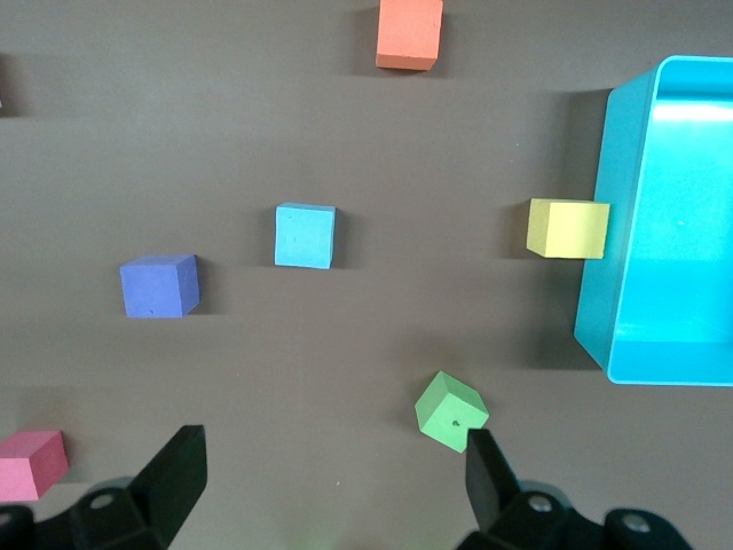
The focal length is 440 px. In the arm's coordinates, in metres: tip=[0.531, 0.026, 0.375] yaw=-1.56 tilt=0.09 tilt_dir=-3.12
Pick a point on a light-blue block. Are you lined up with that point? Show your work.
Light-blue block: at (304, 226)
Where the gripper would land: (356, 261)
Error right in the picture ≈ -0.053 m
Error up in the picture ≈ 0.048 m
Picture right, in the arm's axes = (cos(yaw), sin(yaw)) = (cos(-1.56), sin(-1.56)) = (0.011, -1.000)
Picture up, in the arm's axes = (-sin(yaw), cos(yaw)) = (1.000, 0.011)
Move = error right × picture right + error up × picture up = -0.053 × (0.011, -1.000) + 0.048 × (1.000, 0.011) = (0.047, 0.054) m
Goal = tip + move = (0.531, 0.026) + (0.047, 0.054) = (0.578, 0.080) m
Distance to move = √(0.047² + 0.054²) = 0.072 m
Lined up (within 0.02 m)? 0.072 ≥ 0.02, so no
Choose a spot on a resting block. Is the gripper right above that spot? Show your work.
Resting block: at (449, 409)
Where the gripper would land: (356, 261)
Error right in the picture ≈ 0.107 m
Error up in the picture ≈ -0.169 m
Picture right, in the arm's axes = (cos(yaw), sin(yaw)) = (cos(-1.56), sin(-1.56)) = (0.011, -1.000)
Picture up, in the arm's axes = (-sin(yaw), cos(yaw)) = (1.000, 0.011)
Move = error right × picture right + error up × picture up = 0.107 × (0.011, -1.000) + (-0.169) × (1.000, 0.011) = (-0.168, -0.109) m
Goal = tip + move = (0.531, 0.026) + (-0.168, -0.109) = (0.363, -0.083) m
Distance to move = √((-0.168)² + (-0.109)²) = 0.200 m
Lined up (within 0.02 m)? 0.200 ≥ 0.02, so no
